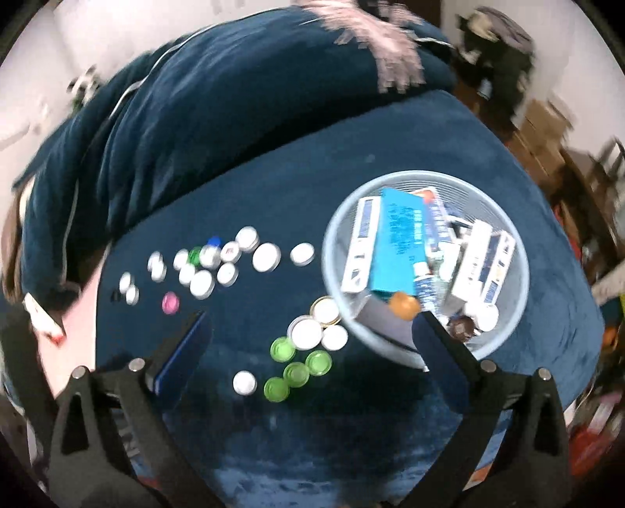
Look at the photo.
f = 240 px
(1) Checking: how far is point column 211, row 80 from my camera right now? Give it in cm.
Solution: 31.9cm.
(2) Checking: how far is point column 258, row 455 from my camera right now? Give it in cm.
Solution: 21.3cm.
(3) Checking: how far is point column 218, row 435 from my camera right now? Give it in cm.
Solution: 22.8cm.
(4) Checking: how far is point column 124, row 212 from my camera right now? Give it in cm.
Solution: 39.5cm.
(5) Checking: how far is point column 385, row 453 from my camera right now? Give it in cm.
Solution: 19.9cm.
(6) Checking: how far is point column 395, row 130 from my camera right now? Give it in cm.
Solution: 45.5cm.
